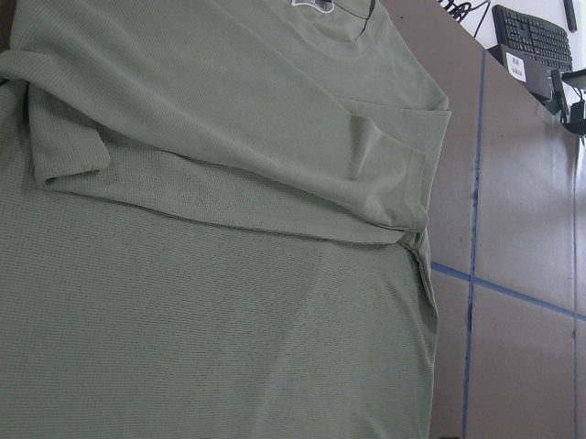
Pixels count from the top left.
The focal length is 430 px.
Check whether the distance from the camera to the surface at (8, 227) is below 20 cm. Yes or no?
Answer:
no
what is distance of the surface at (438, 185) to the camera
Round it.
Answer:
60 cm
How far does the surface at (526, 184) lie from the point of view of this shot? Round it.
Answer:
78 cm
